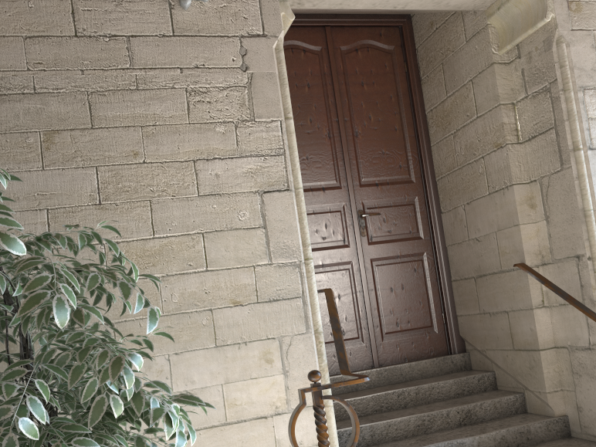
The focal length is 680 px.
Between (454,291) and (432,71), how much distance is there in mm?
1292

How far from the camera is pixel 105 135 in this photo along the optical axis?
2.45m

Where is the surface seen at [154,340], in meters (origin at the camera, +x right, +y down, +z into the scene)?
(-0.50, 0.41, 2.38)

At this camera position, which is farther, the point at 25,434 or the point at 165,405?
the point at 165,405

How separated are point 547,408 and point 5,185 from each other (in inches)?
106

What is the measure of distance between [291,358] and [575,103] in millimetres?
1714

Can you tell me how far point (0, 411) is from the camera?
1.39m

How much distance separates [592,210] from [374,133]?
147 centimetres

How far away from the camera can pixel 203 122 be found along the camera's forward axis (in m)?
2.55

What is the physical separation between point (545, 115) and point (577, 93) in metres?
0.19

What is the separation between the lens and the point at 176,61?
2.57m

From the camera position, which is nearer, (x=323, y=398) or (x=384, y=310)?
(x=323, y=398)

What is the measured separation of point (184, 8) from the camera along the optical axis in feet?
8.54

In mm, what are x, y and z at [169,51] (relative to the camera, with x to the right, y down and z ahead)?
(-467, -627, 2566)

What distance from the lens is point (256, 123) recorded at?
261cm

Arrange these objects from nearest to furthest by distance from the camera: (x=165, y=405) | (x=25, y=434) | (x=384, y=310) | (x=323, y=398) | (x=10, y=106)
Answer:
(x=25, y=434) → (x=165, y=405) → (x=323, y=398) → (x=10, y=106) → (x=384, y=310)

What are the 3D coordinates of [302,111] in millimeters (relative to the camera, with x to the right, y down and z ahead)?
(26, -638, 3957)

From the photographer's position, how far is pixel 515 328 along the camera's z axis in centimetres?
340

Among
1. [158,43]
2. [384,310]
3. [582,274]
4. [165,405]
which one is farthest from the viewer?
[384,310]

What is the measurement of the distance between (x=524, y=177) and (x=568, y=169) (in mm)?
314

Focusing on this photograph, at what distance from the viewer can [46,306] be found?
68.5 inches

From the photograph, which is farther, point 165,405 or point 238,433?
point 238,433

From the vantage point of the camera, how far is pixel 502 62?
3.41 meters
